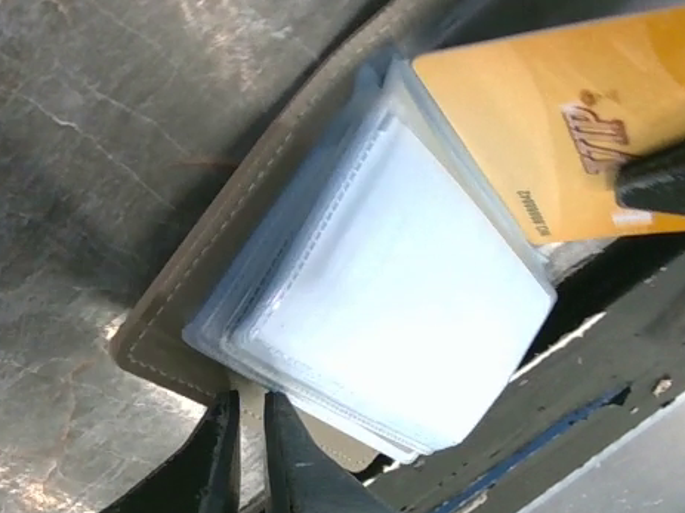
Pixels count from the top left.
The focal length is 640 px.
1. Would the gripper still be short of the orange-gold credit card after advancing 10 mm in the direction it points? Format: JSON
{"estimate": true}
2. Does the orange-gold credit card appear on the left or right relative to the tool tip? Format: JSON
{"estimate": "right"}
